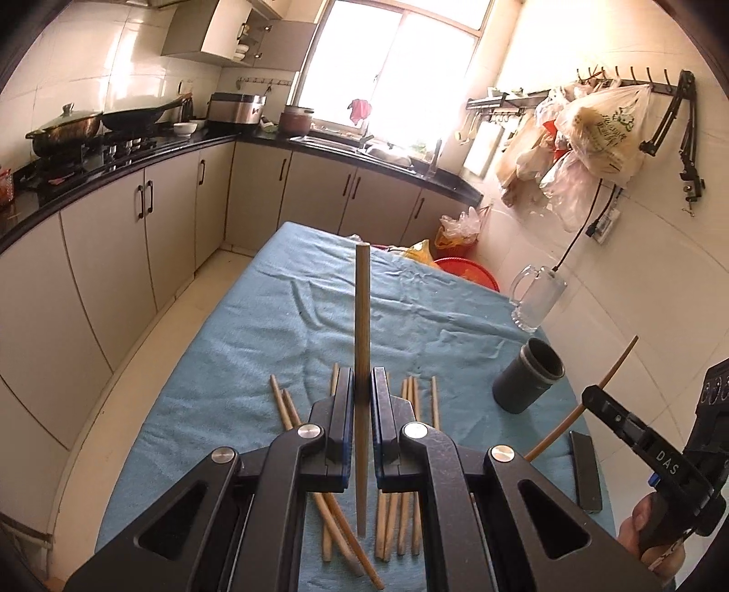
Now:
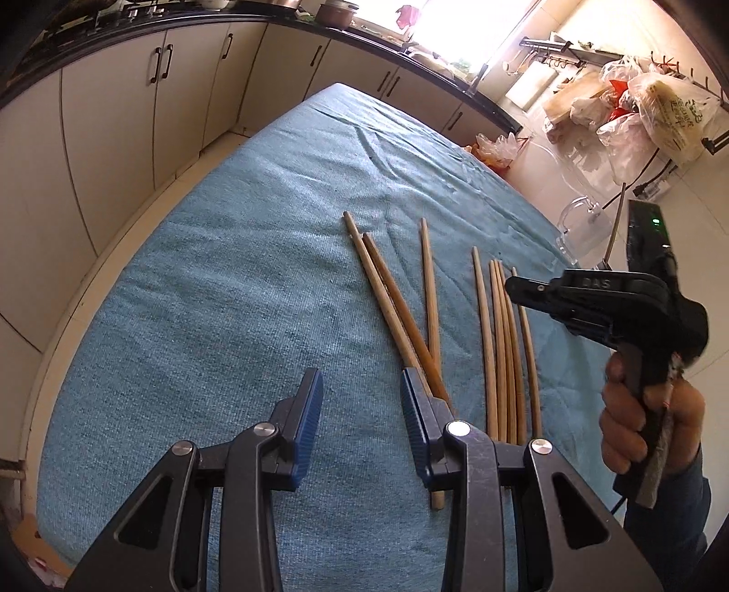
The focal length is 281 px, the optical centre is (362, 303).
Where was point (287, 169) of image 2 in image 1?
[232, 345]
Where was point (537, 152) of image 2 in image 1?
[499, 218]
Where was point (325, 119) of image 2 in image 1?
[266, 280]
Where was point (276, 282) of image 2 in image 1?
[226, 431]
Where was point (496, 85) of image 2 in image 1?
[454, 157]
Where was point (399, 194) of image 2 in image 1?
[318, 345]
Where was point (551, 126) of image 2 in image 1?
[504, 190]
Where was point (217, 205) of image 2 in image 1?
[189, 383]
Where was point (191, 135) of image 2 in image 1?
[184, 259]
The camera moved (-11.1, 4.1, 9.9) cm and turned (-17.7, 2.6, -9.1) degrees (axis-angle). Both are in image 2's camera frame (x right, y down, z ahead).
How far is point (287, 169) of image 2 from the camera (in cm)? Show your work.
Same point in image 1: (232, 345)
Lens distortion: too large to triangulate
Estimated depth ≈ 21.4 cm
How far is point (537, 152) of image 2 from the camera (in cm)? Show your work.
Same point in image 1: (499, 218)
Lens distortion: too large to triangulate
Estimated depth ≈ 95.5 cm
